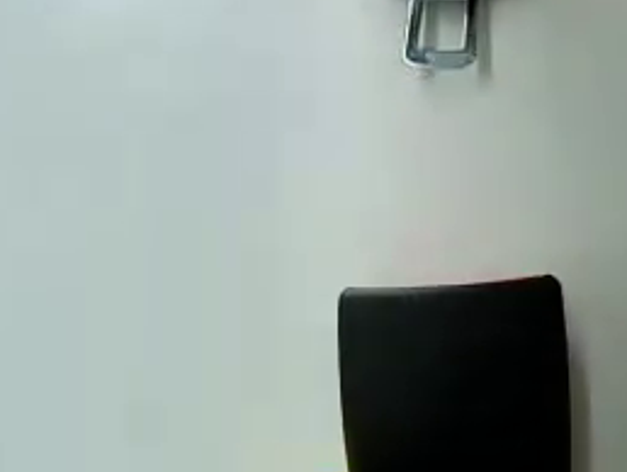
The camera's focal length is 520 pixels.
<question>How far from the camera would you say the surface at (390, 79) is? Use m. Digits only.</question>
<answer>0.159</answer>
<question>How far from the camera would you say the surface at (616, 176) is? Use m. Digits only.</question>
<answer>0.128</answer>
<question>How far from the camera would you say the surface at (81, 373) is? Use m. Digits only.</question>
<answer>0.167</answer>
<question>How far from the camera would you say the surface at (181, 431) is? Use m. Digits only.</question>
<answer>0.149</answer>
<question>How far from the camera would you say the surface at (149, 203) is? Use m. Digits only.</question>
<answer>0.175</answer>
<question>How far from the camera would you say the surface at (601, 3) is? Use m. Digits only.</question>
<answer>0.144</answer>
